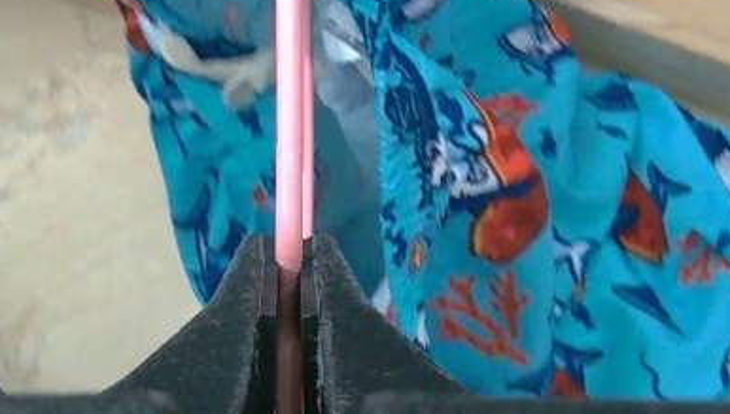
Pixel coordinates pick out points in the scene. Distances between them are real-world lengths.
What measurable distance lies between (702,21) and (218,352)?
0.50m

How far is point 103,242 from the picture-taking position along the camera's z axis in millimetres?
530

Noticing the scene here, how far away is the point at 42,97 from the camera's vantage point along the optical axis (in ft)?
1.98

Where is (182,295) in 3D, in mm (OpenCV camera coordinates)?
(-113, 54, 501)

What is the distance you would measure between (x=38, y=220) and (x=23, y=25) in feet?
0.64

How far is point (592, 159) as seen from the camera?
44.4 cm

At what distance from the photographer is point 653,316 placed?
1.379 ft

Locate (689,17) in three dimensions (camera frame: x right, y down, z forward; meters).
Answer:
(0.199, -0.117, 0.518)

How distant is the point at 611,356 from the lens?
16.26 inches

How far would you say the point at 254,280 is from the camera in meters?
0.12

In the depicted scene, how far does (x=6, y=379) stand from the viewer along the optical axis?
0.50 m

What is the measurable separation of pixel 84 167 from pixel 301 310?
0.49 metres

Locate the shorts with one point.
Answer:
(468, 78)

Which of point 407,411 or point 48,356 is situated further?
point 48,356

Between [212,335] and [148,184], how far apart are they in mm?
469

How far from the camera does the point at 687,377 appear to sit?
406 millimetres
